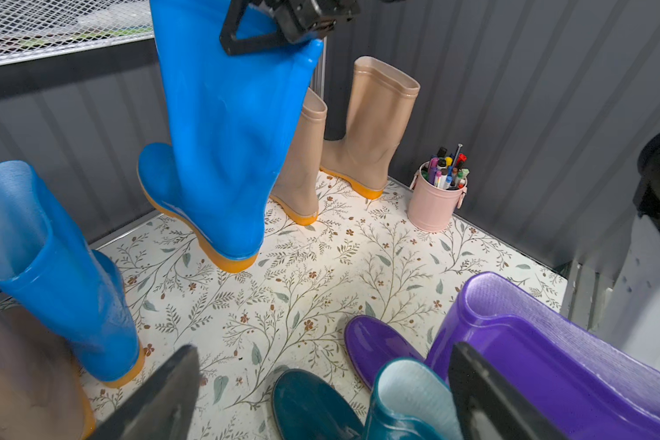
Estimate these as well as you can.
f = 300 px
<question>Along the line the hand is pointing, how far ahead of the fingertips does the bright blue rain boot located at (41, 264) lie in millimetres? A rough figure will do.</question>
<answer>126 mm</answer>
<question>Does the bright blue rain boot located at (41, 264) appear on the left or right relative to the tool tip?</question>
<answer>left</answer>
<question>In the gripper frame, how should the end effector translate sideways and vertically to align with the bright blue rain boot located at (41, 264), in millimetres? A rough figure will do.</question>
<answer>227 mm to the left / 71 mm down</answer>
